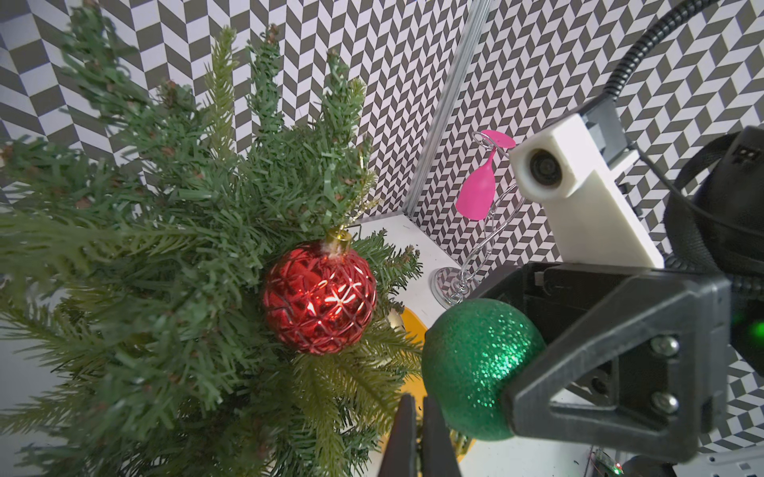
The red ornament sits 49 mm from the gripper's fingertips.
